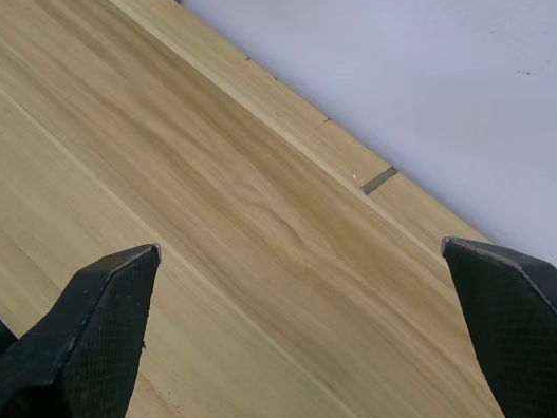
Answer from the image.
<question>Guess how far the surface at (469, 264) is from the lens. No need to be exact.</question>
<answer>The camera is separated from the surface at (469, 264) by 4 inches.</answer>
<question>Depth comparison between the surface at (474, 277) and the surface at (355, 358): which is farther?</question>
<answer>Comparing the surface at (474, 277) with the surface at (355, 358), the object at greater depth is the surface at (355, 358).</answer>
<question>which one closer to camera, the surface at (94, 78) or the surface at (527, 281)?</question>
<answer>In the comparison between the surface at (94, 78) and the surface at (527, 281), the closer to the camera is the surface at (527, 281).</answer>
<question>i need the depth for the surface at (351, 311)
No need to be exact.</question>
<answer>From the lens, the surface at (351, 311) is about 11 inches away.</answer>
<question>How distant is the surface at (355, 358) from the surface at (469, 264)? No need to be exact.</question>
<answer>The distance of the surface at (469, 264) from the surface at (355, 358) is about 7 inches.</answer>
